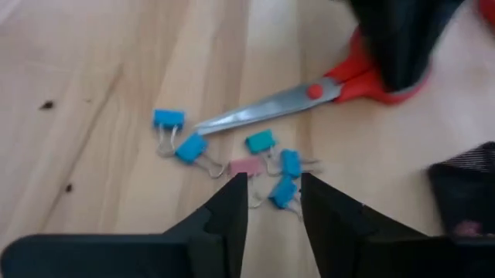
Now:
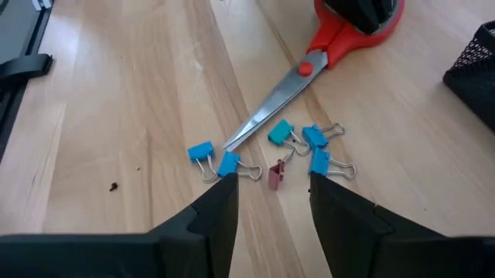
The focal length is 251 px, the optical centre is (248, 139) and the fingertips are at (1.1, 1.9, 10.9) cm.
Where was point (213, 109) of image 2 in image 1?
[204, 81]
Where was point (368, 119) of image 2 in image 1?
[348, 170]
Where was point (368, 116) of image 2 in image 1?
[349, 168]
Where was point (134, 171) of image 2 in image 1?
[82, 100]
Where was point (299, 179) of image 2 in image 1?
[255, 198]
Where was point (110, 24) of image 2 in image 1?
out of view
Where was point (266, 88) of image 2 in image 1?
[267, 89]
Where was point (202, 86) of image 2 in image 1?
[204, 51]
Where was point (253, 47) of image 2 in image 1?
[271, 37]
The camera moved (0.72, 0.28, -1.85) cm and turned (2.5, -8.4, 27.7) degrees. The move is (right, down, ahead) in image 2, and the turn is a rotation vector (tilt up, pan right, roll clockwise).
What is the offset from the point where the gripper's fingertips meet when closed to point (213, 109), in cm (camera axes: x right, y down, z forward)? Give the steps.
Same point in image 1: (204, 81)
Lens distortion: small
Without the rotation = (204, 81) rotated by (-2.5, 8.4, -27.7) degrees = (221, 111)
Disparity in x = 221 - 213 = 8 px, too small to triangulate
Depth ~ 17.4 cm
Right of the camera = (x - centre x) * depth / focal length = (213 - 248) * 17.4 / 251 = -2.4 cm
Down from the camera = (y - centre y) * depth / focal length = (109 - 139) * 17.4 / 251 = -2.1 cm
Offset = (right, down, depth) - fingertips = (-2.4, -2.1, 17.4) - (1.1, 1.9, 10.9) = (-3.5, -4.0, 6.5) cm
Between the fingers? no
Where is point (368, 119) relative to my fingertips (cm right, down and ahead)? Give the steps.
Same point in image 1: (348, 170)
Lens distortion: small
Without the rotation = (348, 170) rotated by (-2.5, 8.4, -27.7) degrees = (399, 120)
Disparity in x = 399 - 368 = 31 px
Pixels from centre = 399 - 248 = 151 px
Depth = (focal length * move right - pixels from centre * move ahead) / disparity = (251 * 0.72 - 151 * (-1.85)) / 31 = (180.72 - (-279.35)) / 31 = 460.07 / 31 = 14.8 cm
Right of the camera = (x - centre x) * depth / focal length = (368 - 248) * 14.8 / 251 = 7.1 cm
Down from the camera = (y - centre y) * depth / focal length = (119 - 139) * 14.8 / 251 = -1.2 cm
Offset = (right, down, depth) - fingertips = (7.1, -1.2, 14.8) - (1.1, 1.9, 10.9) = (6.0, -3.1, 3.9) cm
Between the fingers? no
